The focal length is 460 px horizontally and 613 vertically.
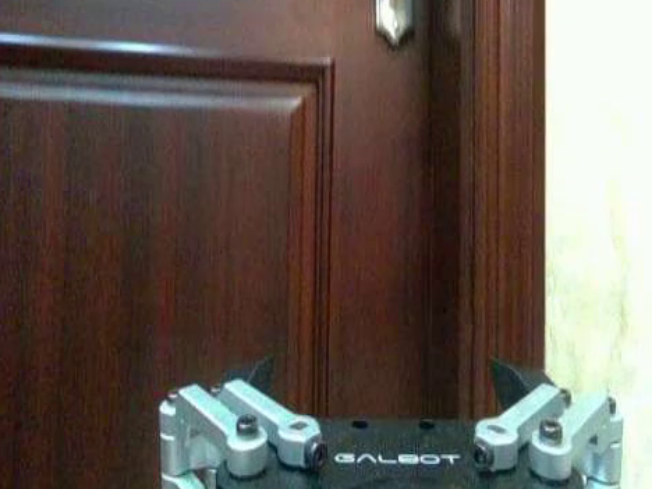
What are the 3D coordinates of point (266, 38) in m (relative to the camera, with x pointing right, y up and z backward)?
(-0.064, 0.171, -0.497)

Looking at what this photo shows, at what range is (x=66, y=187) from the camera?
493mm

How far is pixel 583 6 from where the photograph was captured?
412 mm

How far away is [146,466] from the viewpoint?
0.504m

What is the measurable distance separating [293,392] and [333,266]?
11.2 centimetres

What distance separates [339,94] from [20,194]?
0.342 m

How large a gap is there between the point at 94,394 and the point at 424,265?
367 millimetres

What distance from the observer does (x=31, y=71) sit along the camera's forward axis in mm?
488

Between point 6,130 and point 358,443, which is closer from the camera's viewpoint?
point 358,443

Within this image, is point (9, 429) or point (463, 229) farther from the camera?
point (9, 429)

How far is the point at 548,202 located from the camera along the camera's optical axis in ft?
1.355

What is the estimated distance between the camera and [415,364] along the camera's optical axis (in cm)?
50.7

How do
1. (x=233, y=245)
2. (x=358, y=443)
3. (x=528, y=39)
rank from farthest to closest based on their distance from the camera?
(x=233, y=245), (x=528, y=39), (x=358, y=443)

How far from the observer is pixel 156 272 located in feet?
1.636

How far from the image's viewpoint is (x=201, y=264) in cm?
50.0

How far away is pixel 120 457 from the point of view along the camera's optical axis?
1.651 feet

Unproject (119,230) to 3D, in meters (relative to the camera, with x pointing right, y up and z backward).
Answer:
(-0.217, 0.012, -0.496)

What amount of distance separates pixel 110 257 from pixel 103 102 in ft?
0.403

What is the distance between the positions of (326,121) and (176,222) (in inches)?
7.14

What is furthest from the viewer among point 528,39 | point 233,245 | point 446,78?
point 233,245

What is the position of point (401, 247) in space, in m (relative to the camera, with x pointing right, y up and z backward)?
(0.087, -0.002, -0.505)

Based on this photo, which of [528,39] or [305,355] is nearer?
[528,39]

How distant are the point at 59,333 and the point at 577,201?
0.533 metres
